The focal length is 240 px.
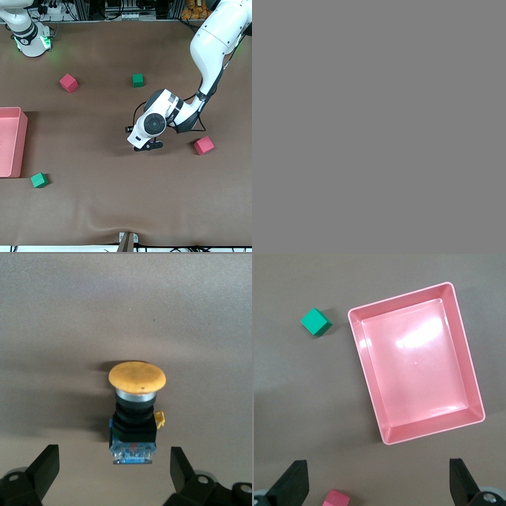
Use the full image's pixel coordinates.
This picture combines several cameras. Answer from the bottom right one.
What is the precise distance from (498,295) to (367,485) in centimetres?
61.7

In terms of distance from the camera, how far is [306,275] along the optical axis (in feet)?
2.080

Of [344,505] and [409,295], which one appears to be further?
[344,505]

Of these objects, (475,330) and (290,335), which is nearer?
(475,330)

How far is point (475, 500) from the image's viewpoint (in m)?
0.103

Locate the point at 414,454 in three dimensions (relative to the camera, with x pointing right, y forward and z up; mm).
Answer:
(95, 653, -201)

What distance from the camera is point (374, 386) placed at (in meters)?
0.610

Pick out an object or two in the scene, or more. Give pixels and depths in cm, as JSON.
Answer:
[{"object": "pink tray", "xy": [468, 387], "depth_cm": 58.4}]

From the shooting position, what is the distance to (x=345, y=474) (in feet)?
2.232

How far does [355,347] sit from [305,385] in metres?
0.173

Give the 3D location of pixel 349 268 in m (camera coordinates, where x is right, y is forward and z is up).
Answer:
(-0.078, 0.620, 0.288)

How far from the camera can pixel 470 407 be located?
0.609m

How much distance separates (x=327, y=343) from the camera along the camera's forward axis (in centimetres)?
64.8

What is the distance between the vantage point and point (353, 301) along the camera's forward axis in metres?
0.628

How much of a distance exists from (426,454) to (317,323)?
44.1cm

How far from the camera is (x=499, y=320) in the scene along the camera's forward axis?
0.593m

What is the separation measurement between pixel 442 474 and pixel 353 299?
0.527 metres

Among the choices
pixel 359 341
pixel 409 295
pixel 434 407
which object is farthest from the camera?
pixel 434 407
